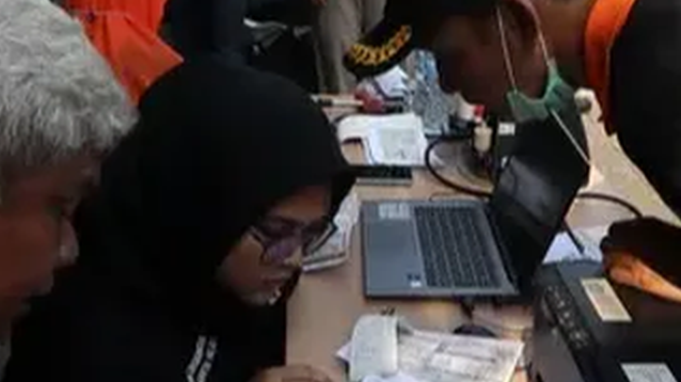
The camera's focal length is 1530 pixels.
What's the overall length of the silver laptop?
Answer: 0.34 m or so.
